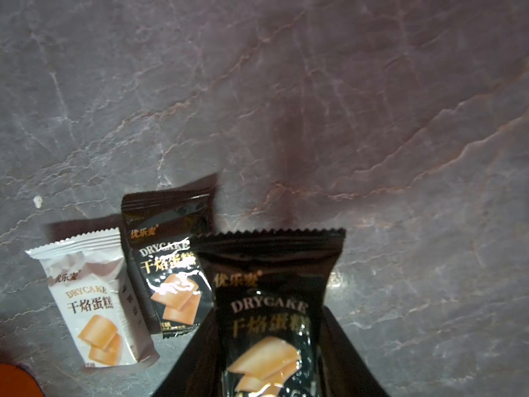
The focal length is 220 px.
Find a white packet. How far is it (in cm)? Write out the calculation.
Position in the image: (84, 265)
Edge pixels: (71, 237), (111, 366)
Size in the image = √((111 − 71)² + (366 − 237)²) = 135 px
Actual size ≈ 7.9 cm
Depth = focal length × actual size ÷ size in the image = 220 × 7.9 ÷ 135 = 12.9 cm
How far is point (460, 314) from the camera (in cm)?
14.1
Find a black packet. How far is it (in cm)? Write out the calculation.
Position in the image: (163, 215)
Edge pixels: (167, 190), (176, 335)
Size in the image = √((176 − 167)² + (335 − 190)²) = 145 px
Actual size ≈ 8.4 cm
Depth = focal length × actual size ÷ size in the image = 220 × 8.4 ÷ 145 = 12.7 cm
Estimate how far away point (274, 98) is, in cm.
11.6
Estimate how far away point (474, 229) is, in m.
0.128
